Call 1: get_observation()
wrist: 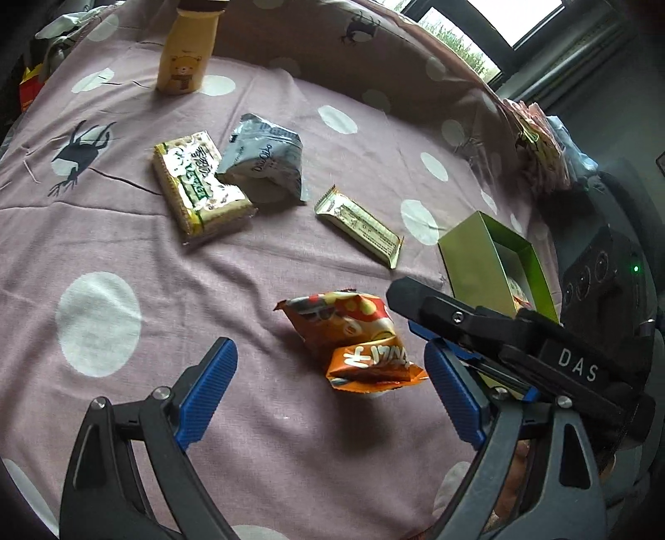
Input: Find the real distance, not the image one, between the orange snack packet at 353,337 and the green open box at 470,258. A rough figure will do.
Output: It's about 0.19 meters.
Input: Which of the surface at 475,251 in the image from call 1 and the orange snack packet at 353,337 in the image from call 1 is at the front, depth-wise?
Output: The nearer one is the orange snack packet at 353,337 in the image from call 1.
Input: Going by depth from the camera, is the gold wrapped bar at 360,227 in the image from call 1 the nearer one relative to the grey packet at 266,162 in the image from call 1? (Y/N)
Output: N.
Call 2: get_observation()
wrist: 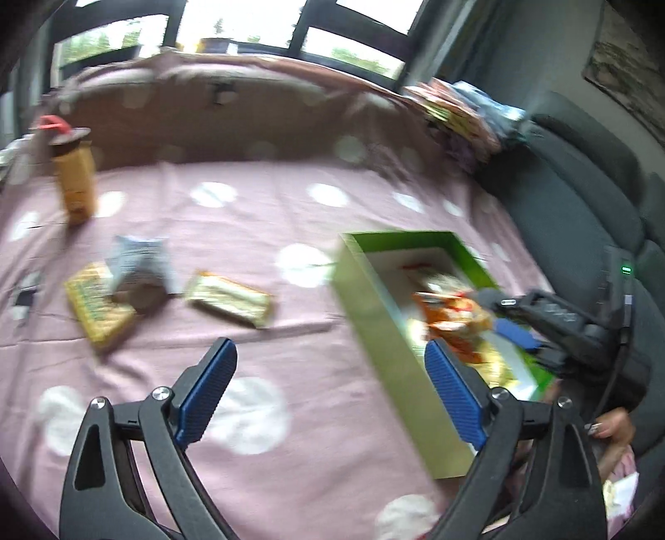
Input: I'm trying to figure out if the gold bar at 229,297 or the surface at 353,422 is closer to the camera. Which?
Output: The closer one is the surface at 353,422.
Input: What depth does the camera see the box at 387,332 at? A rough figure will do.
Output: Around 0.22 meters.
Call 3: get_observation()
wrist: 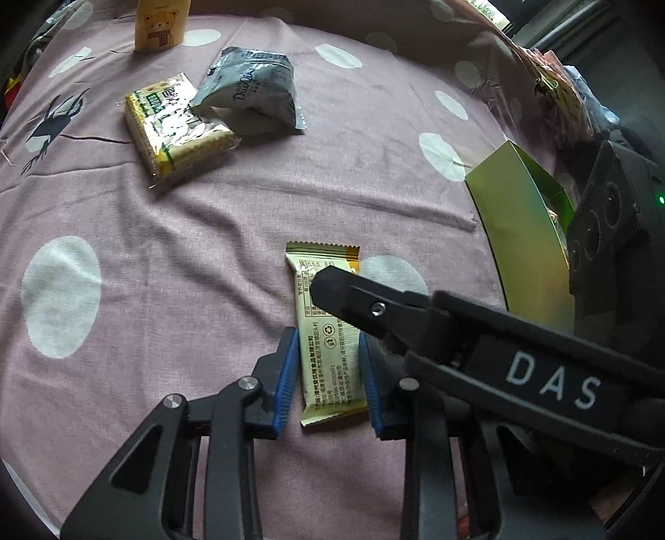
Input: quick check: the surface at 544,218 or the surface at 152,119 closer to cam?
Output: The surface at 152,119 is the nearer one.
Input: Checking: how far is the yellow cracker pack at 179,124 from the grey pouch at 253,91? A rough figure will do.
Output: I'd say 0.05 meters.
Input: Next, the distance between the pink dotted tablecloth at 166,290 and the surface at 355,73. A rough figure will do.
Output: roughly 0.30 meters
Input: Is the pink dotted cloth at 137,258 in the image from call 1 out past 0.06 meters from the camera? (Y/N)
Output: Y.
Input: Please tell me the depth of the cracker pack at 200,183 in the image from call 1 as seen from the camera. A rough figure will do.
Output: It's roughly 0.17 meters from the lens.
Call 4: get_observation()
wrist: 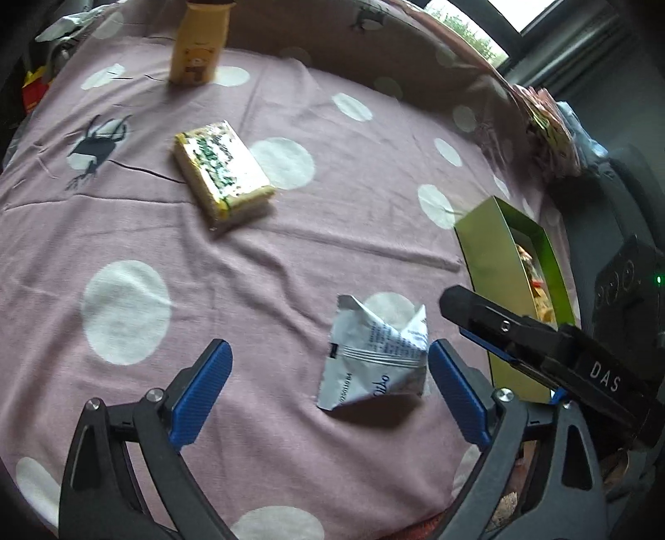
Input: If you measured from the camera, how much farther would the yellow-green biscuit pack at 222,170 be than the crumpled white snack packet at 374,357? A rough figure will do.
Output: It's 0.03 meters farther away.
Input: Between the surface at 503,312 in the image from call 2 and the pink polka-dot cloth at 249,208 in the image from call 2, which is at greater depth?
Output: The pink polka-dot cloth at 249,208 in the image from call 2, I'd say.
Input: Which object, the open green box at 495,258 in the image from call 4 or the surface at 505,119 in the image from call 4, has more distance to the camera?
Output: Looks like the surface at 505,119 in the image from call 4.
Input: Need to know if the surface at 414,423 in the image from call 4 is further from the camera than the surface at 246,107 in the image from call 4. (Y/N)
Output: N.
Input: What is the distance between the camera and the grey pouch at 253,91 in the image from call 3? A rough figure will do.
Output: Around 0.14 meters.
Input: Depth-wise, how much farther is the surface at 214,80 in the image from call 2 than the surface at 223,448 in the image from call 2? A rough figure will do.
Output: It's 0.22 meters farther away.
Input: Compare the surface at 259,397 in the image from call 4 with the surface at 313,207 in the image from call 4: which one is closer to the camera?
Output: The surface at 259,397 in the image from call 4, by the look of it.
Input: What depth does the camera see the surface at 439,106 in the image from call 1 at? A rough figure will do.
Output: Its depth is about 0.47 meters.
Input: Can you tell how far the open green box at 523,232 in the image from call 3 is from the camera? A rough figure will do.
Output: It's 0.18 meters away.
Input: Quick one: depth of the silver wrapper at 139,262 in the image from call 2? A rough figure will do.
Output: Approximately 0.20 meters.
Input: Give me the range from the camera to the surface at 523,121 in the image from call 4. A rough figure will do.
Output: Its depth is about 0.49 meters.
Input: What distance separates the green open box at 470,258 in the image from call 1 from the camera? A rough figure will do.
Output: Somewhere near 0.26 meters.
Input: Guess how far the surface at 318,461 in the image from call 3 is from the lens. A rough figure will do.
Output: 0.10 meters, roughly.
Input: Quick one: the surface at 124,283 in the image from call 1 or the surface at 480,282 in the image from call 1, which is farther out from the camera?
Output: Probably the surface at 480,282 in the image from call 1.
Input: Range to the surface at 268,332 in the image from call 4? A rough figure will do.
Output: Maybe 0.16 meters.
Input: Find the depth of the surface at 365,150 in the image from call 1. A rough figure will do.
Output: Its depth is about 0.32 meters.
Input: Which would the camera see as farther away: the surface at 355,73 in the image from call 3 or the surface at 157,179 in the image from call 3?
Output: The surface at 355,73 in the image from call 3 is further.
